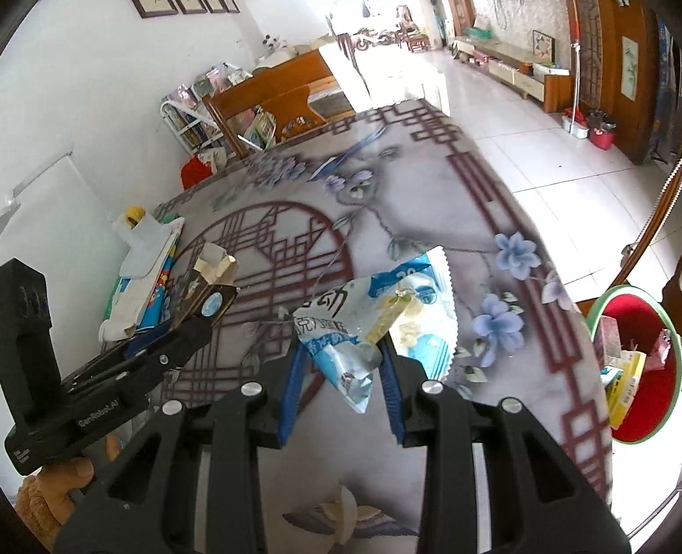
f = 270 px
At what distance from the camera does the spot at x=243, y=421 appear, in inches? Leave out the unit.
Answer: 2.5
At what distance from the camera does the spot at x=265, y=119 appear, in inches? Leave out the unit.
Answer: 47.9
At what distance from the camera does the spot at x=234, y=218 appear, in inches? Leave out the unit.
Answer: 19.4
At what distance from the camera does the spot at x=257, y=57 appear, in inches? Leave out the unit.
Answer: 77.6
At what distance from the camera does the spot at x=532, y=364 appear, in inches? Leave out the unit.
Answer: 7.8
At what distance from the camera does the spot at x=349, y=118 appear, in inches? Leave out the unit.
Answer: 22.4
